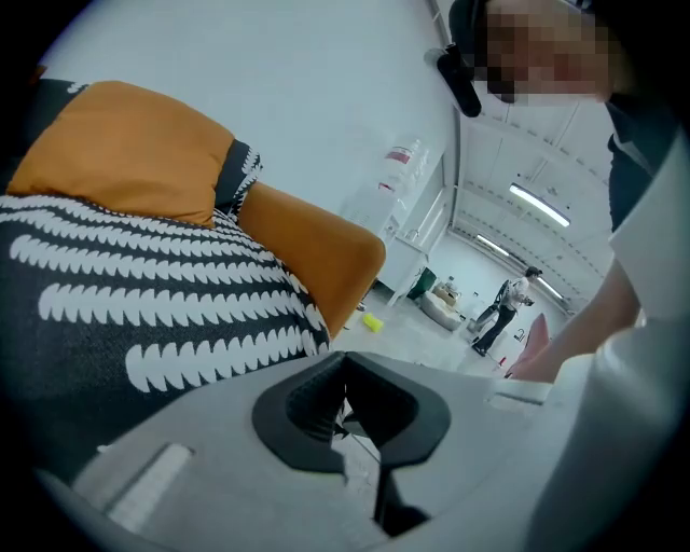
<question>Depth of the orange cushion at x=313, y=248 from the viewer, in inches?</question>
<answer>13.1 inches.</answer>
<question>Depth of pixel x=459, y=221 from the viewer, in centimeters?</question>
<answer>434.5 centimeters.</answer>
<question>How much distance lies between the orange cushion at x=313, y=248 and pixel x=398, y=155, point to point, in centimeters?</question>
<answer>103.6 centimeters.</answer>
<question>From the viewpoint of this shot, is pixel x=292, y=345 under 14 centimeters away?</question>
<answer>Nope.</answer>
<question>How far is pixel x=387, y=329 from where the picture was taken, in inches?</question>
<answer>54.7 inches.</answer>
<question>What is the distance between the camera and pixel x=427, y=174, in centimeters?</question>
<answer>102.4 centimeters.</answer>
